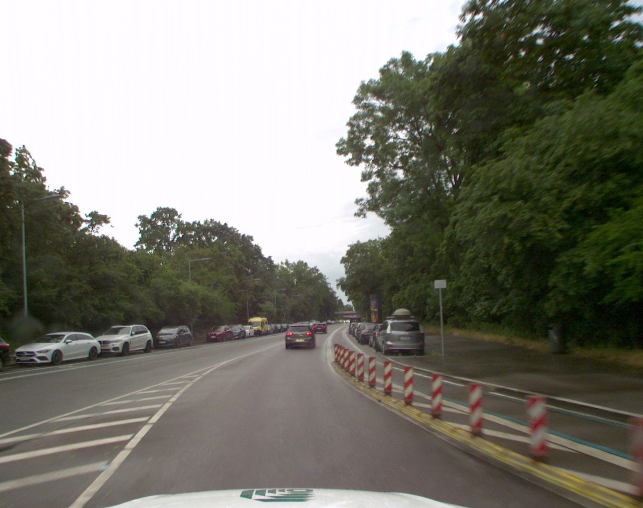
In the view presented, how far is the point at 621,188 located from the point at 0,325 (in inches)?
1158

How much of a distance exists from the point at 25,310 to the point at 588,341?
26577 mm

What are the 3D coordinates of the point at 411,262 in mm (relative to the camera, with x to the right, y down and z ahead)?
(8034, 936, 43112)

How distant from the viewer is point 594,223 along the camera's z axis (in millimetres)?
13465

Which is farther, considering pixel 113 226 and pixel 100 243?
pixel 113 226

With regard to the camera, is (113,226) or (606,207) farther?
(113,226)

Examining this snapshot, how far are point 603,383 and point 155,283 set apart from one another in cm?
3339

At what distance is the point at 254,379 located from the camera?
11.5 meters

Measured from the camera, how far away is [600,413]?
7.12m

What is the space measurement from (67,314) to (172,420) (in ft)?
79.6

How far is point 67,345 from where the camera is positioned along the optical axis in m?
18.5

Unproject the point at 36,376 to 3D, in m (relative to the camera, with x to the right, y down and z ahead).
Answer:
(-9.17, 3.80, 12.96)

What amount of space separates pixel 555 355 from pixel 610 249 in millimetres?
4732

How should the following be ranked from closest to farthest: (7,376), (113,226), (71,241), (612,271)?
1. (612,271)
2. (7,376)
3. (71,241)
4. (113,226)

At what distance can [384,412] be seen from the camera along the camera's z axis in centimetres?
707

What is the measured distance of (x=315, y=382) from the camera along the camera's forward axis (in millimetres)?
10861

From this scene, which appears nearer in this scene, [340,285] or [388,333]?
[388,333]

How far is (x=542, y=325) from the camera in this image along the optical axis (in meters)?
19.0

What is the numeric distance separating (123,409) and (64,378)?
22.0ft

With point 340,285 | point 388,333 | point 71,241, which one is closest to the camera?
point 388,333

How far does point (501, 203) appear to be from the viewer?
1430 cm

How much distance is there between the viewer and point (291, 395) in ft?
29.2

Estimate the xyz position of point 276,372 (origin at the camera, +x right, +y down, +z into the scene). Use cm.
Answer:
(-142, 353, 1311)
